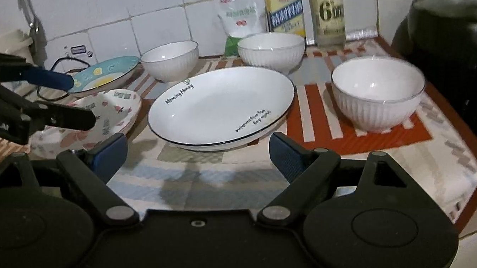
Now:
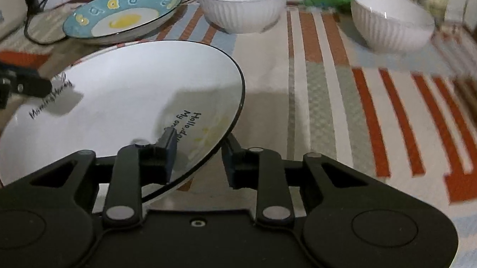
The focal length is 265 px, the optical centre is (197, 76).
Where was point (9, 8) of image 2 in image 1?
hidden
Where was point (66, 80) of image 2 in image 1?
hidden
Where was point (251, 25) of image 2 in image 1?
[173, 75]
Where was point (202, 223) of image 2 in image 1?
on the gripper
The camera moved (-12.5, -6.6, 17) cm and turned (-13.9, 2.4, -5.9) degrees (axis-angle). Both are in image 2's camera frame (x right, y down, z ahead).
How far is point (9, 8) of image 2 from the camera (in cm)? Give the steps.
Same point in image 1: hidden, so can't triangulate
Depth: about 46.2 cm
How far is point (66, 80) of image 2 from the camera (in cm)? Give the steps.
Same point in image 1: hidden, so can't triangulate
Depth: about 23.0 cm
